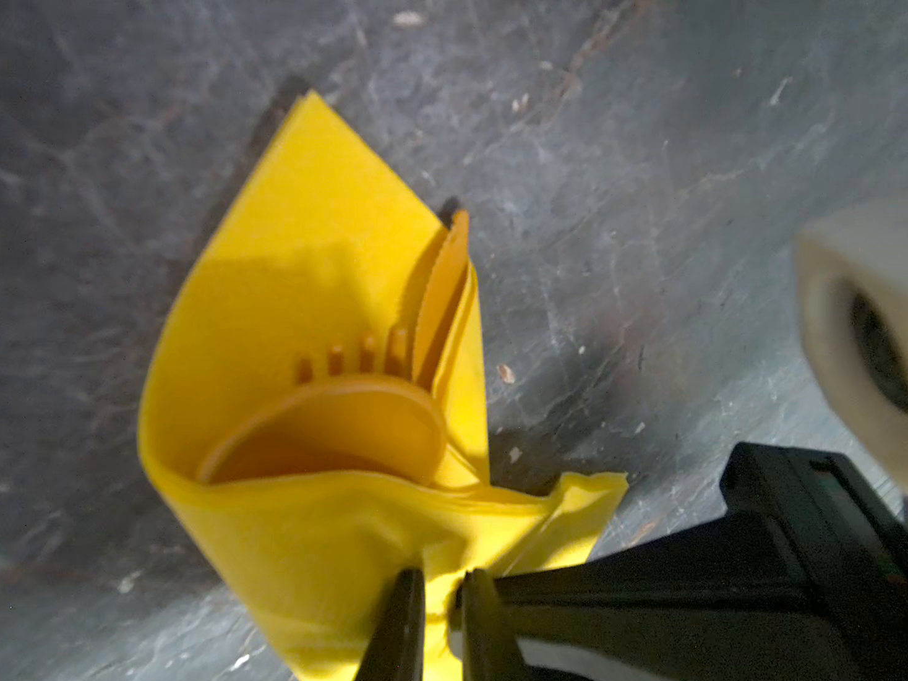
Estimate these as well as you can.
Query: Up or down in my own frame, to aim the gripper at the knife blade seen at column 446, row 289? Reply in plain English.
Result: To aim directly at the knife blade seen at column 446, row 289, the end effector must shift, in its own frame, up.
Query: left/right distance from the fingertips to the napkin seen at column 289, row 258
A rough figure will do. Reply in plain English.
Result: The arm's lateral step to align the jaws with the napkin seen at column 289, row 258 is 2 centimetres left.
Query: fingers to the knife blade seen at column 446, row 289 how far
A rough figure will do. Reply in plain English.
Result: The distance separating the knife blade seen at column 446, row 289 from the fingertips is 6 centimetres.
